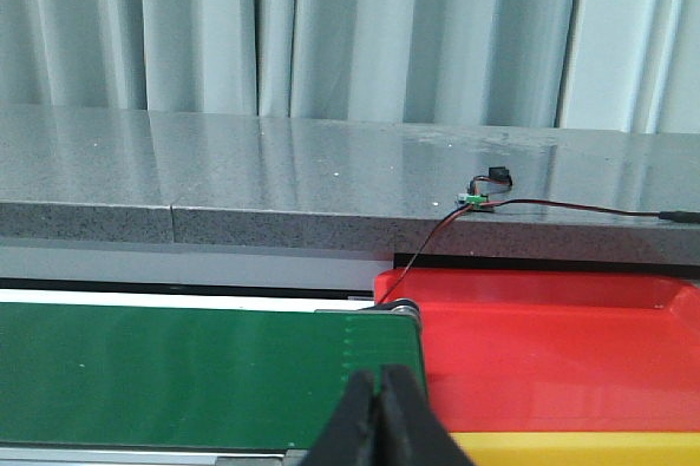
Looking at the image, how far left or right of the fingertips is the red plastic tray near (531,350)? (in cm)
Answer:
Approximately 13.5 centimetres right.
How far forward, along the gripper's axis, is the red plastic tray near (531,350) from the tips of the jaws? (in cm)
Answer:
Estimated 36.1 centimetres.
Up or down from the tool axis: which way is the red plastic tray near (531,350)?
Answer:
It's down in the gripper's frame.
